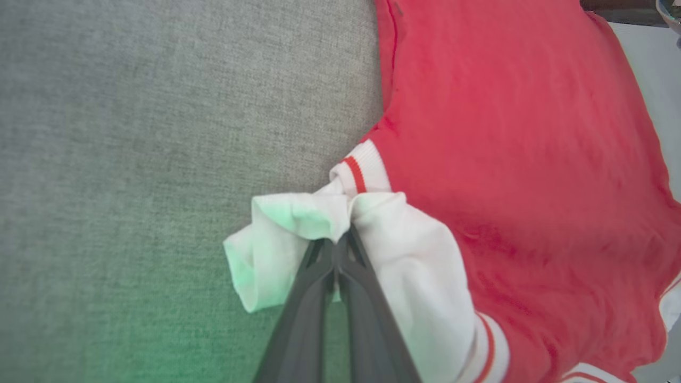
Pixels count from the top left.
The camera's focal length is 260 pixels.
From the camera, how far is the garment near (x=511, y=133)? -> The depth is 14.7 centimeters.
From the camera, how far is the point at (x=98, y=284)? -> The depth is 7.3 centimeters.
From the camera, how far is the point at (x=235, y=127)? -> The depth is 9.3 centimeters.
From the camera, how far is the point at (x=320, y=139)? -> The depth is 10.3 centimeters.
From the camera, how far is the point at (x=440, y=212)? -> The depth is 12.1 centimeters.
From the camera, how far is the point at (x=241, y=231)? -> The depth is 8.5 centimeters.
